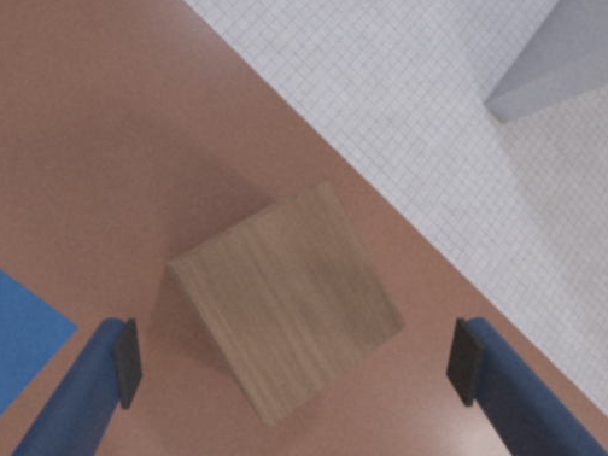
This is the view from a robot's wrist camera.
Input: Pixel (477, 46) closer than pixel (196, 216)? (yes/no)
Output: No.
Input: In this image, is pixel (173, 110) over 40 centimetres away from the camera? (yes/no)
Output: No.
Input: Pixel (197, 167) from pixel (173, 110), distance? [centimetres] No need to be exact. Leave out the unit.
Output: 3
